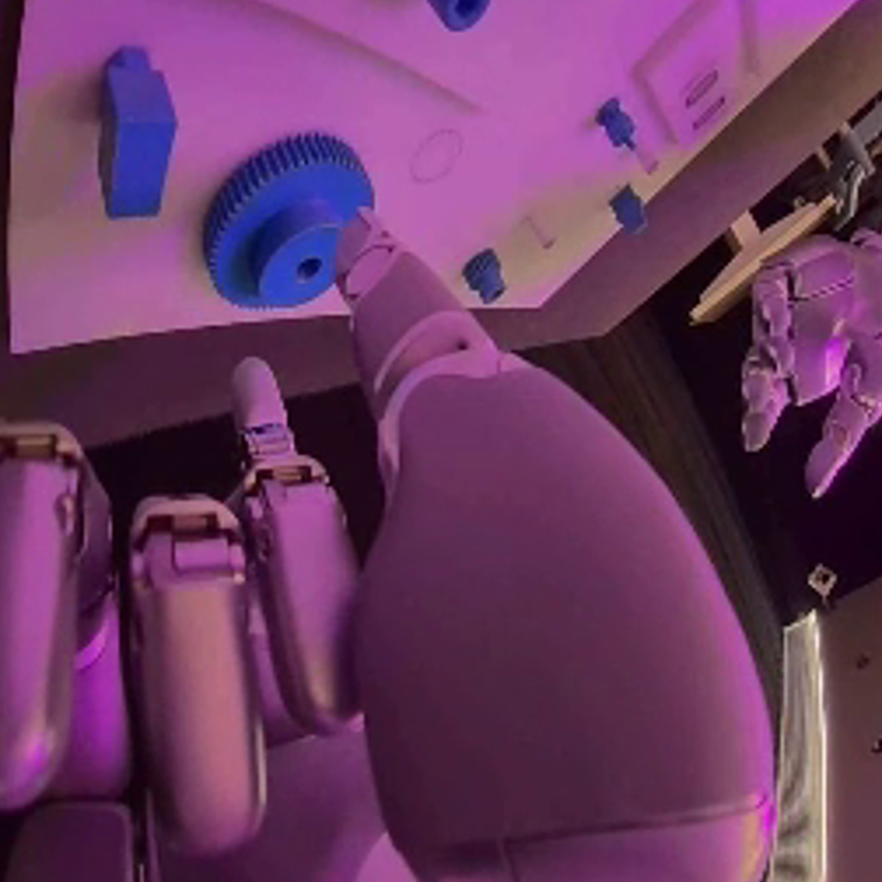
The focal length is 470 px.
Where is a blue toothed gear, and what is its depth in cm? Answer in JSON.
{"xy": [285, 218], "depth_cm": 13.4}
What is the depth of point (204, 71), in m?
0.094
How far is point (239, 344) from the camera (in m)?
0.209
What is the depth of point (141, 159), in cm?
7.9
